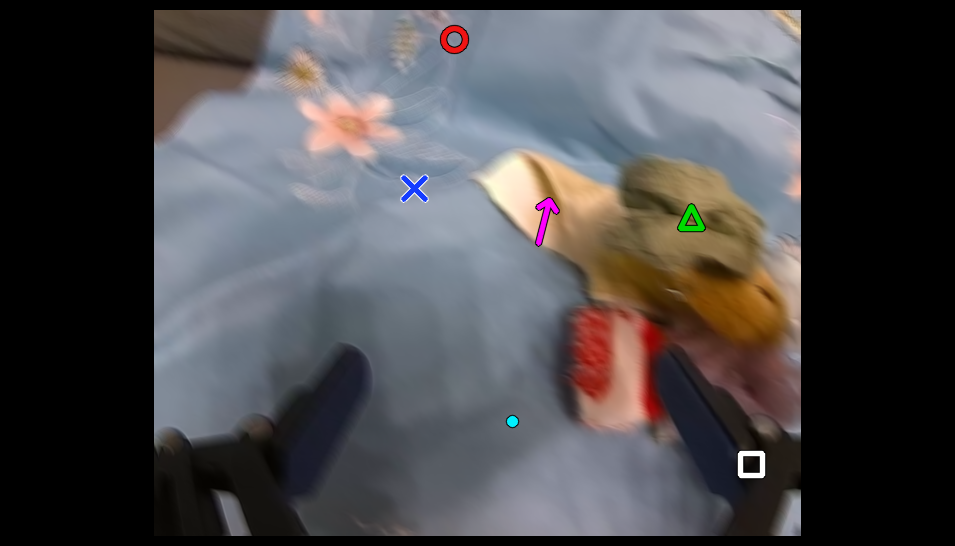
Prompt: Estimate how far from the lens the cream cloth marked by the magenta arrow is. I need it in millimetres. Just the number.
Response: 285

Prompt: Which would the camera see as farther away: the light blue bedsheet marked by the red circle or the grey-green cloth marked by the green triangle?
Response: light blue bedsheet

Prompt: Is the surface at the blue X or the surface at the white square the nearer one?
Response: surface at the white square

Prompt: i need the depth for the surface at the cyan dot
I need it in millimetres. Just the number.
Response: 181

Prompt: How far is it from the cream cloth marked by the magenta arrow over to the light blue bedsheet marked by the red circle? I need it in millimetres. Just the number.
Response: 193

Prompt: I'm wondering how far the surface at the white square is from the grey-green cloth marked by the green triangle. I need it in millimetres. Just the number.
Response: 127

